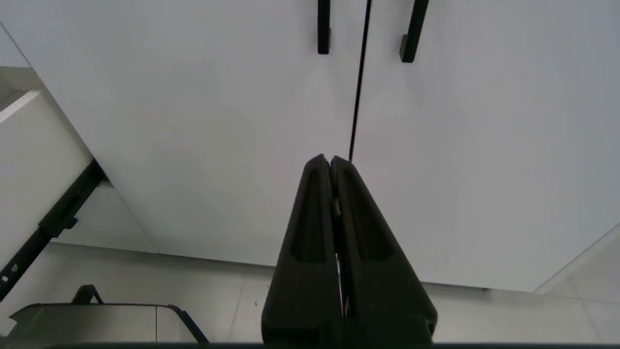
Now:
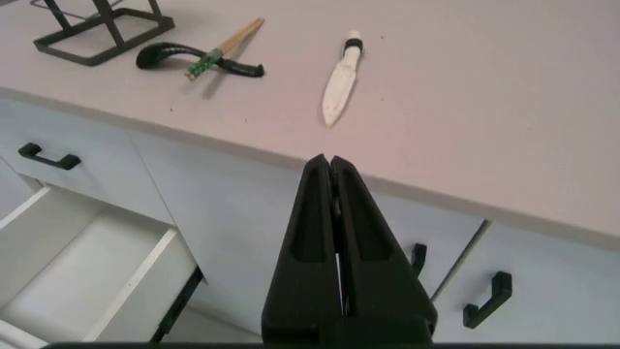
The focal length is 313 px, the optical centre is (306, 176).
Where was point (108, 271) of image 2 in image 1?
out of view
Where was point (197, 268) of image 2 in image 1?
[95, 167]
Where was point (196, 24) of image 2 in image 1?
out of view
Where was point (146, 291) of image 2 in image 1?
[3, 166]
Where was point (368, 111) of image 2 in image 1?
out of view
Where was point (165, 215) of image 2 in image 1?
[17, 61]
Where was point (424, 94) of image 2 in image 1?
out of view
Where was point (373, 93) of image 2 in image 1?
out of view
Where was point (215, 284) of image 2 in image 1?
[124, 187]
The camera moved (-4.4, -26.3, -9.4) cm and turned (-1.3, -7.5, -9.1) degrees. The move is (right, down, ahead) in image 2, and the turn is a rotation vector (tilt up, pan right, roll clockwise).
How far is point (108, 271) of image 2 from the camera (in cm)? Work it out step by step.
Same point in image 1: out of view, so can't triangulate
Estimated depth ≈ 64.5 cm
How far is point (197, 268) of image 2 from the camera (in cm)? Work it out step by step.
Same point in image 1: (95, 167)
Lens distortion: small
Corrected for the turn = (95, 167) rotated by (1.3, 7.5, 9.1) degrees = (154, 133)
Disparity in y = 133 - 268 = -135 px
Pixels from centre = 133 - 176 = -43 px
Depth = (focal length · move down - pixels from centre · move ahead) / disparity = (313 · (-26.3) - (-43) · (-9.4)) / (-135) = (-8231.9 - 404.2) / (-135) = -8636.1 / (-135) = 64.0 cm
